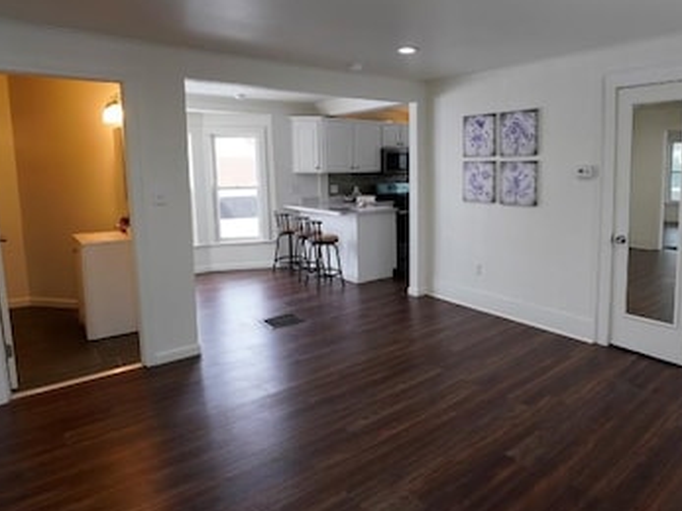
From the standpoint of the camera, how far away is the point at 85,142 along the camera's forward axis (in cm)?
574

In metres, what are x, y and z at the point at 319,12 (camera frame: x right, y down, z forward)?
(-0.11, -1.45, 2.85)

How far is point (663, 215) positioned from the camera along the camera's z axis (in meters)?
3.20

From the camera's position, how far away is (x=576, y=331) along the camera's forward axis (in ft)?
13.0

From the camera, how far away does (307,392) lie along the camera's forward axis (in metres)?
3.47

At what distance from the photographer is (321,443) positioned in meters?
2.84

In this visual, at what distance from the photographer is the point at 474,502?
222 centimetres

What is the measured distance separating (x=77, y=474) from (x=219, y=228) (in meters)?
5.04

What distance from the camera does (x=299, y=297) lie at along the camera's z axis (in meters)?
5.99

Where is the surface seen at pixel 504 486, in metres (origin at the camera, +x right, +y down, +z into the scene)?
(0.80, 1.11, 2.29)

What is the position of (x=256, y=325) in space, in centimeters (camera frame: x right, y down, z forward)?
(-75, 66, 502)

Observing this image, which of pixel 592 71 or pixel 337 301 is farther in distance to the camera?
pixel 337 301

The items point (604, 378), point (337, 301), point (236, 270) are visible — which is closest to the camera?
point (604, 378)

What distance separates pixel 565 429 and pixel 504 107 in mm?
2977

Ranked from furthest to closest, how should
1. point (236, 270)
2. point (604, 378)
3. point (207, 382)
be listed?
point (236, 270) > point (207, 382) > point (604, 378)

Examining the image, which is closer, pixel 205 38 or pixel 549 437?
pixel 549 437

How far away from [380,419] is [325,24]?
2.50m

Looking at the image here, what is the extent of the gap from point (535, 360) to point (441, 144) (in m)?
2.63

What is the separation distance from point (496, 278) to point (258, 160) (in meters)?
4.35

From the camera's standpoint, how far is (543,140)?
13.2 feet

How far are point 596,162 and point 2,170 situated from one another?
5885 mm

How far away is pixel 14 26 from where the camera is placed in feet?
11.2

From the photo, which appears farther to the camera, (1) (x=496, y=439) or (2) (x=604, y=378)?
(2) (x=604, y=378)
